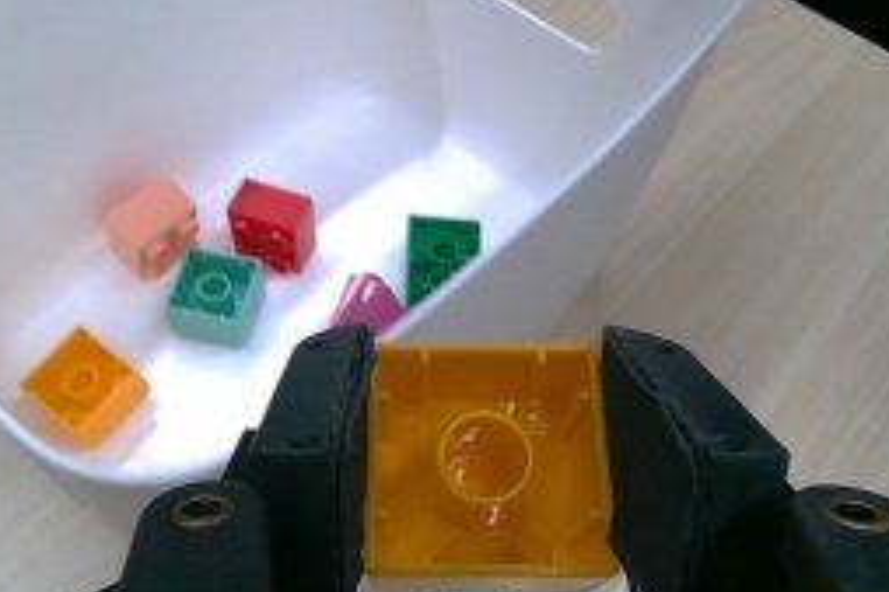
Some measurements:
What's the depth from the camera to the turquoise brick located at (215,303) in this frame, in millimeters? Around 304 mm
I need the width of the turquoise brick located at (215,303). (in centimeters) Around 3.5 cm
